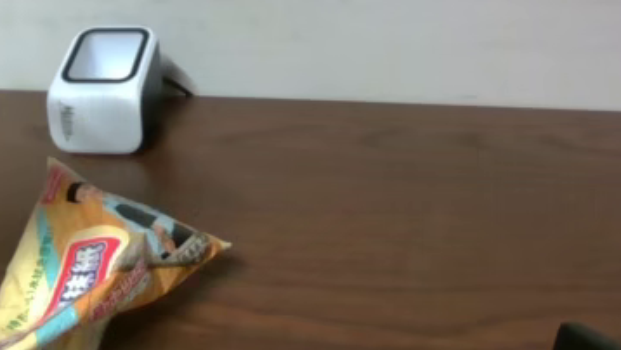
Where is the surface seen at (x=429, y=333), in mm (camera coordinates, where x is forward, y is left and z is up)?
(326, -66, -90)

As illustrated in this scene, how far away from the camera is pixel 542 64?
568 millimetres

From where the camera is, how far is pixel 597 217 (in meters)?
0.425

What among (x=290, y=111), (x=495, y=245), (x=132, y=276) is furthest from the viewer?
(x=290, y=111)

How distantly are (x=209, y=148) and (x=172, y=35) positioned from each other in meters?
0.150

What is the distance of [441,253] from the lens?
38.6 centimetres

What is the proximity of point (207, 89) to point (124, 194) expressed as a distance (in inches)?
7.96

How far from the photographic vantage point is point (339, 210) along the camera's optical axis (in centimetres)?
42.9

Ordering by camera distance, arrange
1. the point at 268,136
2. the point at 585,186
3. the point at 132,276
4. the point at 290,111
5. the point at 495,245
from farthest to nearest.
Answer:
the point at 290,111
the point at 268,136
the point at 585,186
the point at 495,245
the point at 132,276

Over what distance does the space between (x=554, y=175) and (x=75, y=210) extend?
368 millimetres

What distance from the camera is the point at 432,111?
1.903 ft

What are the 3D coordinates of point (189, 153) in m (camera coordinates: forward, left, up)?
(0.503, 0.110, 0.020)

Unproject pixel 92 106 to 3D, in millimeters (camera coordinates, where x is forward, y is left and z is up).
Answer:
(470, 189, 59)

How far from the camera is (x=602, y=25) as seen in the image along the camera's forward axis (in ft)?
1.792

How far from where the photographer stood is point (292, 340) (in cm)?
31.7

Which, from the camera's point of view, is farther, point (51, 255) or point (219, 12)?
point (219, 12)

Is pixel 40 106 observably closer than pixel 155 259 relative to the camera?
No

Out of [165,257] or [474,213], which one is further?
[474,213]

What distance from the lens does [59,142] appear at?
0.488 meters

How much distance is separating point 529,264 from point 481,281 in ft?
0.126

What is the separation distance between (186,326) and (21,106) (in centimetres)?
40.3

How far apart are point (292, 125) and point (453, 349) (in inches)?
11.54

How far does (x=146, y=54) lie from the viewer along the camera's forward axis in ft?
1.660
